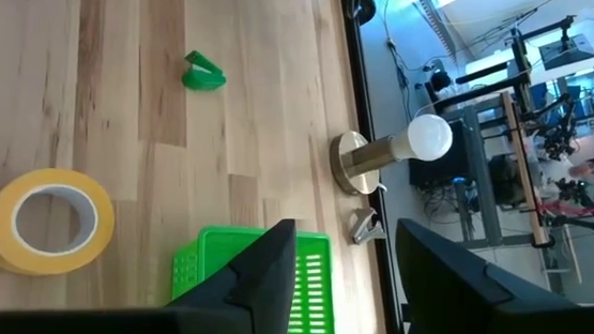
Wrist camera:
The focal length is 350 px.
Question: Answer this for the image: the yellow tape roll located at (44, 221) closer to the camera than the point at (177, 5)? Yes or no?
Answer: Yes

